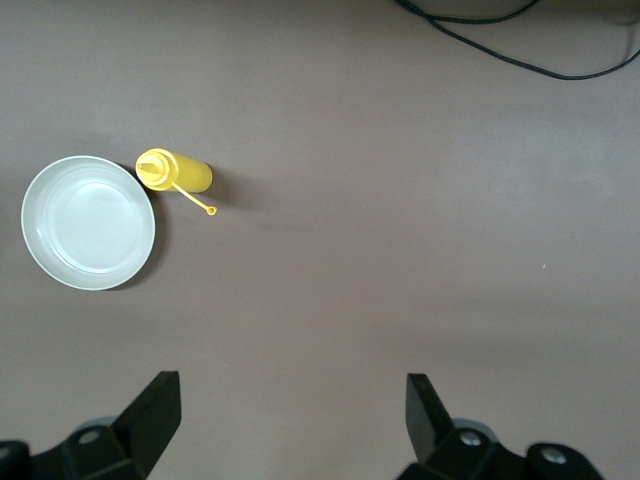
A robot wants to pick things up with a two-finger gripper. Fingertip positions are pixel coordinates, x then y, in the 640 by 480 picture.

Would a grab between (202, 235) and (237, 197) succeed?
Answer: No

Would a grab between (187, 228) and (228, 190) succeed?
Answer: No

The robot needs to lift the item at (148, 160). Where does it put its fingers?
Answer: [[146, 194], [186, 152]]

